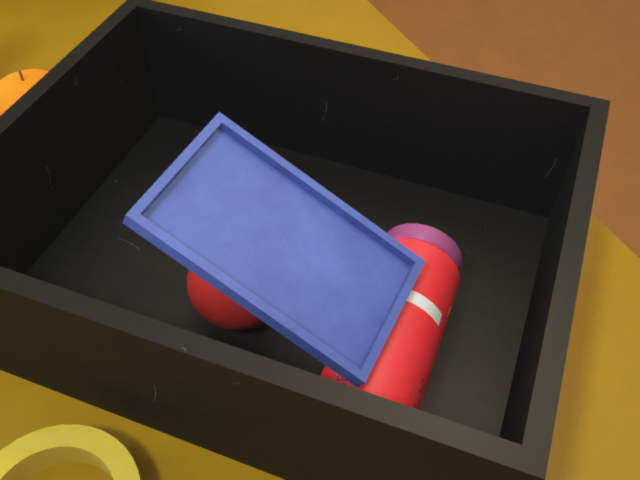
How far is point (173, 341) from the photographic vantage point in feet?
1.19

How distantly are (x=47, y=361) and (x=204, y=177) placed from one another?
0.16 m

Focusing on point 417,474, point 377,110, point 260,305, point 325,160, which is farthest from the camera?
point 325,160

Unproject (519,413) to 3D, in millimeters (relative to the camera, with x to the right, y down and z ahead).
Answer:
(109, 94, 374)

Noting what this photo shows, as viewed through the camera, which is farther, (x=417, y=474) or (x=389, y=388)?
(x=389, y=388)

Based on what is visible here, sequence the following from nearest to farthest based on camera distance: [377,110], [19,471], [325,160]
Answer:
[19,471]
[377,110]
[325,160]

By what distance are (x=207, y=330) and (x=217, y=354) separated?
5.99 inches

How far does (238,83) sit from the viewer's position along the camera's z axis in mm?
601

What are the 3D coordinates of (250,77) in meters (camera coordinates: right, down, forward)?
(-0.060, -0.140, 0.591)

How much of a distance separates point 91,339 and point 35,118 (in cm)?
19.9

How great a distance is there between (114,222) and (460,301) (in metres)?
0.29

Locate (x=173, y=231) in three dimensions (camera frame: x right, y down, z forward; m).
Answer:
(-0.085, -0.005, 0.397)

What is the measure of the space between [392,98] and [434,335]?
0.677 ft

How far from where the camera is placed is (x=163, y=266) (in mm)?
545

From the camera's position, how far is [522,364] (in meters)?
0.44

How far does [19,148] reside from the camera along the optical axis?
493 millimetres

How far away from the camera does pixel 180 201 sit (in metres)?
0.41

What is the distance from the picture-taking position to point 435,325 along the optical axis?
1.469 ft

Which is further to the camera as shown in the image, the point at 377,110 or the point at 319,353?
the point at 377,110

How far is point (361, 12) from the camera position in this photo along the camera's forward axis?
800mm

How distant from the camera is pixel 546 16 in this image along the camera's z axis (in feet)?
7.32

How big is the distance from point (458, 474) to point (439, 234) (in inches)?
7.45

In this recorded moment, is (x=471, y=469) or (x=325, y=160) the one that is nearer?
(x=471, y=469)
